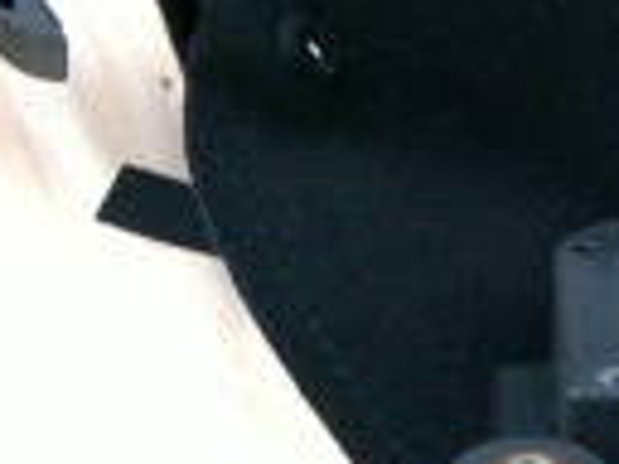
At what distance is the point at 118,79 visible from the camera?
1.393 feet

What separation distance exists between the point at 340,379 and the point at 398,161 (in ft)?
0.092

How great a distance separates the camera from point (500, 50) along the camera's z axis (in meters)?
0.107

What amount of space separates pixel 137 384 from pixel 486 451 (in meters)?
0.236

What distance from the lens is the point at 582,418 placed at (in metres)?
0.074

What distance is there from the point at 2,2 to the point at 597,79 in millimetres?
166

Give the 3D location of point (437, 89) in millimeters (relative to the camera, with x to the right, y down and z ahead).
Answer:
(15, -16, 118)

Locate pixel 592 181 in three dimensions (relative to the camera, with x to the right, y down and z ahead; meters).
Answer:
(0.028, -0.005, 0.103)

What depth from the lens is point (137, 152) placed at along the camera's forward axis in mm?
387

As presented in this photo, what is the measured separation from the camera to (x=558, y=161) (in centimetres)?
10.7

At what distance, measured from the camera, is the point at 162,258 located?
0.340m

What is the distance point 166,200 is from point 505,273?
25.5 cm

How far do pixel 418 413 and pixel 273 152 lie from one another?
0.134 feet

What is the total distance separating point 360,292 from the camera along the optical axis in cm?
13.0

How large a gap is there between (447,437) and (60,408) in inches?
7.80

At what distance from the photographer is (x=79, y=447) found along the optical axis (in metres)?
0.286

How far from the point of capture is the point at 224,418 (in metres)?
0.286

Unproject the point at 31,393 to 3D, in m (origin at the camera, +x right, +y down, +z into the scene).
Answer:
(-0.072, 0.043, 0.304)
